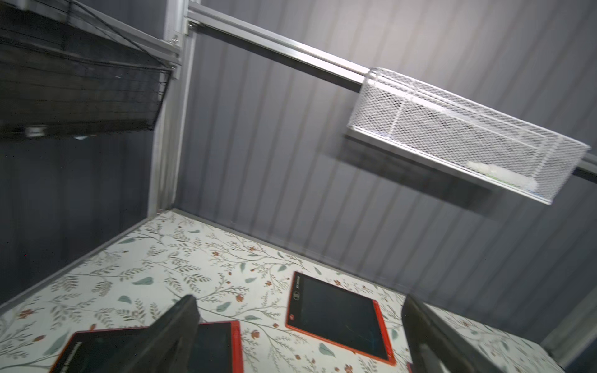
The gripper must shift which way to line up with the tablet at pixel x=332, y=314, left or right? Right.
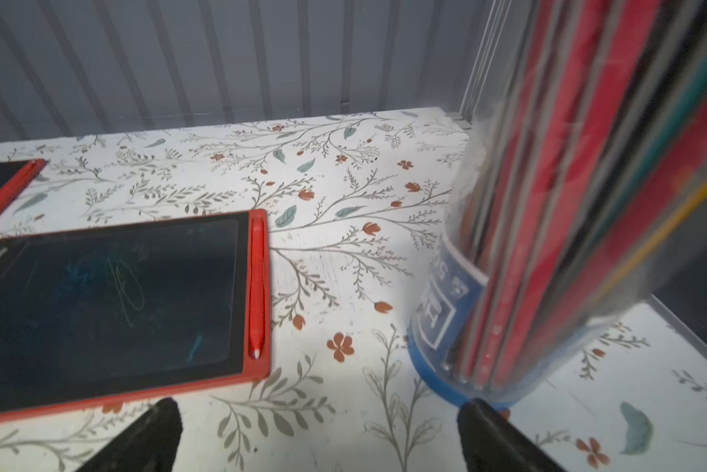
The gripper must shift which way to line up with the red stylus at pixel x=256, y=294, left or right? Left.
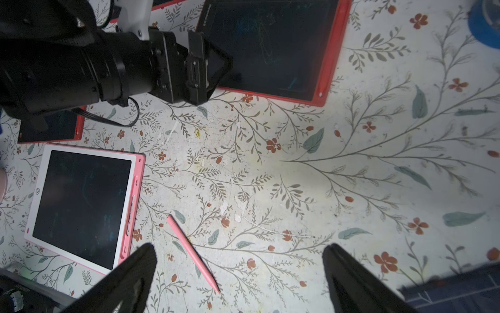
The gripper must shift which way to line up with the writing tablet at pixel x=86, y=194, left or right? Left.
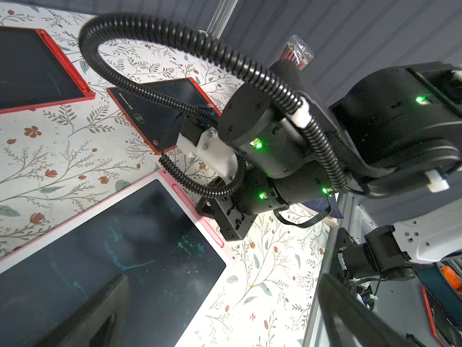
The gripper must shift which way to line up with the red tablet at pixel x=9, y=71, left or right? Left.
